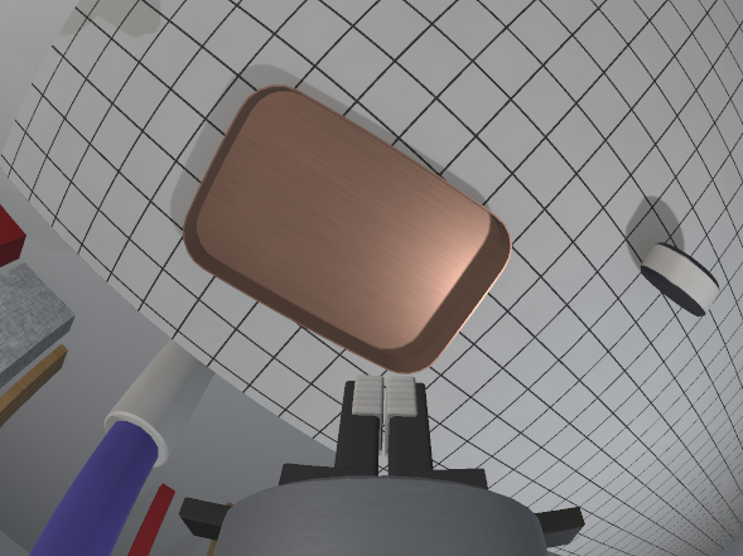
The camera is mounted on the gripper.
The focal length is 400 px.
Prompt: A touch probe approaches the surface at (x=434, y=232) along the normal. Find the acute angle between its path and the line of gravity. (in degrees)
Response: 0°

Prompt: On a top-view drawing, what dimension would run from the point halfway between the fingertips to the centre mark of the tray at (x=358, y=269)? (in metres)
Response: 0.021 m

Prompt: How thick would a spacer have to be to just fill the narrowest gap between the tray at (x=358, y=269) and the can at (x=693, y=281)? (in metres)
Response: 0.143 m

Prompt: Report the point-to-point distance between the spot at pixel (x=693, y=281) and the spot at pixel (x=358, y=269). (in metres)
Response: 0.299 m

